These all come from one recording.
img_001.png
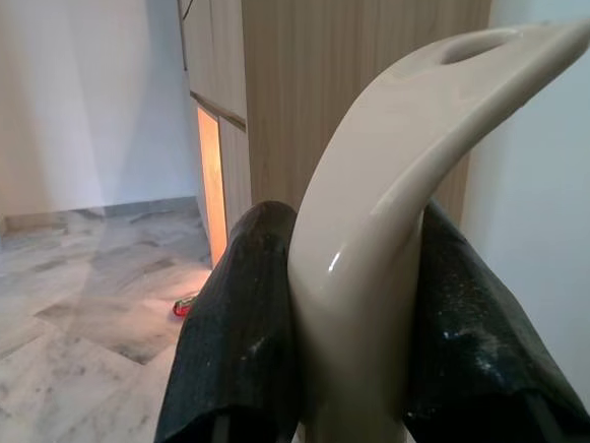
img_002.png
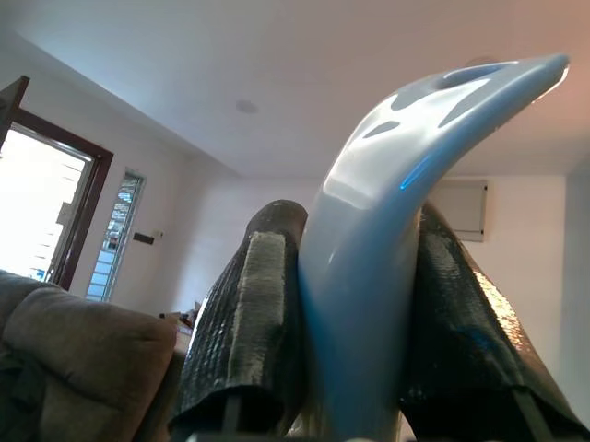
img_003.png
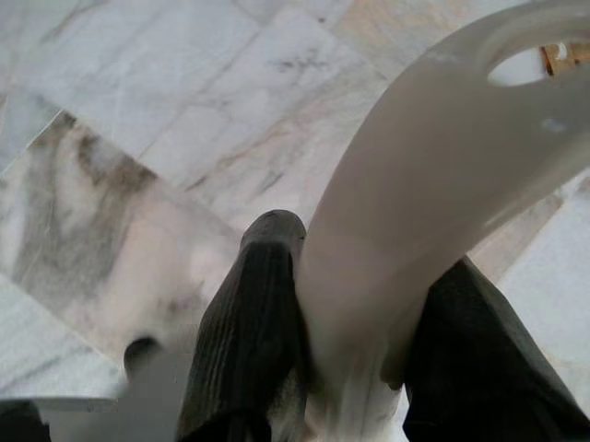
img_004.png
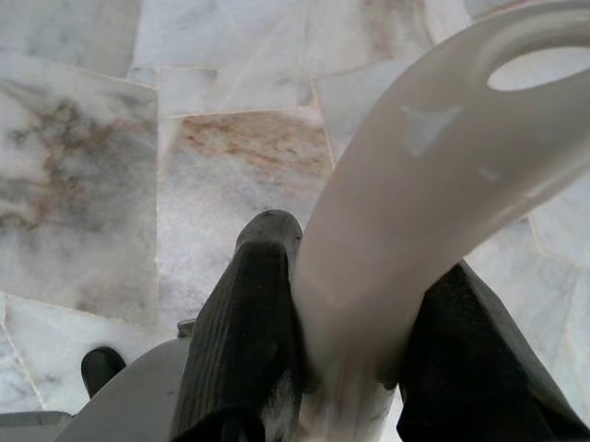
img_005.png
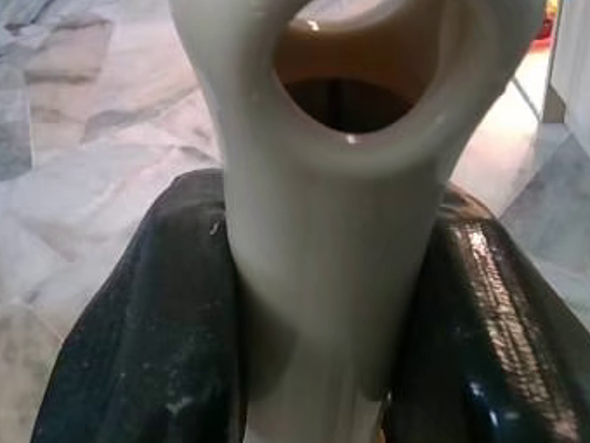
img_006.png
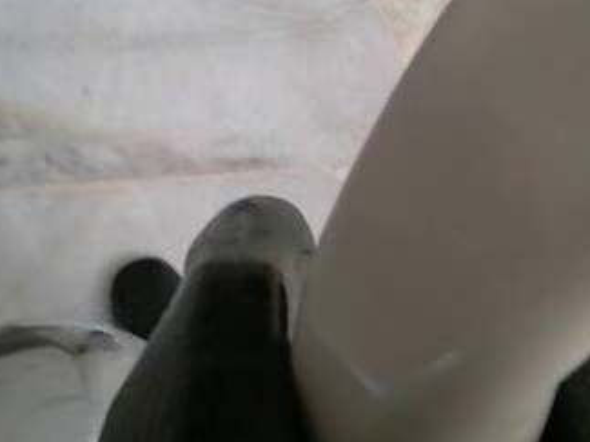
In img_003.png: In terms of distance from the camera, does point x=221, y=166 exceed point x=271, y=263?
Yes
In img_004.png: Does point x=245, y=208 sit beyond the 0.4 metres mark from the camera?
Yes
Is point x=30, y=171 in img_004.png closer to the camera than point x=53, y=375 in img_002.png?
Yes
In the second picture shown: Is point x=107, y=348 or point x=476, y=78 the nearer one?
Point x=476, y=78
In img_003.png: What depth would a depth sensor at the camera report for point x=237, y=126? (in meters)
About 0.686 metres
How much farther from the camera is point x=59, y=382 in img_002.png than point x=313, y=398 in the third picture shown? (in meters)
0.765 metres
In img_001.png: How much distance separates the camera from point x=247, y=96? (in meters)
About 0.640 metres
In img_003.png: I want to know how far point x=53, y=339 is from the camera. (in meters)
About 0.635 metres
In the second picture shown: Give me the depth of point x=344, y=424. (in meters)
About 0.063 metres
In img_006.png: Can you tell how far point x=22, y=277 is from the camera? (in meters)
About 0.633 metres
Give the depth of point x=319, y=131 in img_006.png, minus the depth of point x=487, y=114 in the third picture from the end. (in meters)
0.562 metres
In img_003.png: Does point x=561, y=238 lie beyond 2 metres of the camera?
No
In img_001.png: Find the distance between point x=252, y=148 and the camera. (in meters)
About 0.673 metres
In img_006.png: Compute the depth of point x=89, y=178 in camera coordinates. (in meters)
About 0.633 metres
